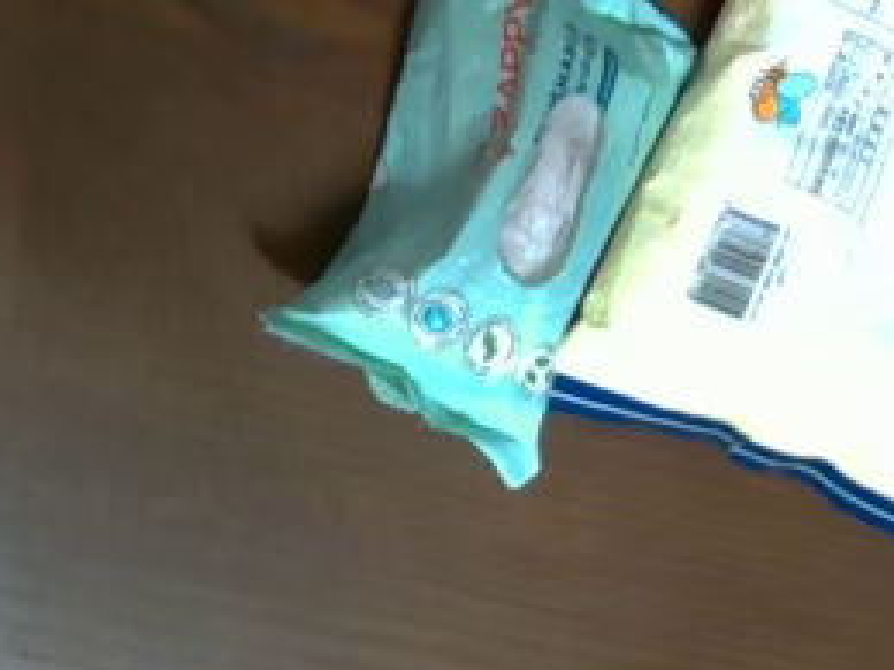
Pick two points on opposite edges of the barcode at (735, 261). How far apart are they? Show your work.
True size ≈ 2.4 cm
Opposite edges: (715, 309), (755, 217)
Apparent size = √((755 - 715)² + (309 - 217)²) = 100 px
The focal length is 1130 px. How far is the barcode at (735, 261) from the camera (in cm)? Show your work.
Depth = focal length × true size / apparent size = 1130 × 2.4 / 100 = 27.1 cm
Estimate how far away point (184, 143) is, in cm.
26.8
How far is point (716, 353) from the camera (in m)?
0.276
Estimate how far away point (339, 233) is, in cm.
28.1
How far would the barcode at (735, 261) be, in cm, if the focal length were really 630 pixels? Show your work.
Depth = focal length × true size / apparent size = 630 × 2.4 / 100 = 15.1 cm
